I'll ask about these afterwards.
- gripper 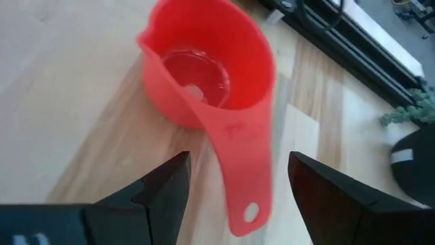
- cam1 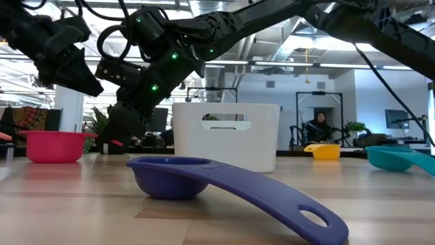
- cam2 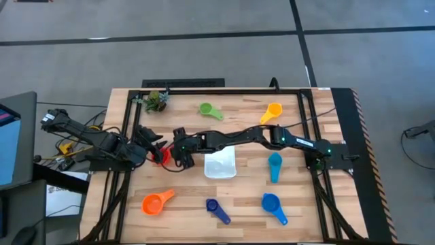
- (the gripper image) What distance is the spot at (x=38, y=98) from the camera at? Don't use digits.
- one hundred twelve millimetres
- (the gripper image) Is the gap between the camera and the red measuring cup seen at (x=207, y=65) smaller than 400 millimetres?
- yes
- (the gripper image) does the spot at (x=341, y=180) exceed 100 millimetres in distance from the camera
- no
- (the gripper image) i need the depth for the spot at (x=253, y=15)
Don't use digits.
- two hundred twenty-four millimetres
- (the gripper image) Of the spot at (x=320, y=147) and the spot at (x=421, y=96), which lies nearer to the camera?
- the spot at (x=320, y=147)
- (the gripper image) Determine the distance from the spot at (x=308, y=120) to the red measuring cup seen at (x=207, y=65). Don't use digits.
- one hundred fifteen millimetres
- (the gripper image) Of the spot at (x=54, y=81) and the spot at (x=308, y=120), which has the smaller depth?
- the spot at (x=54, y=81)
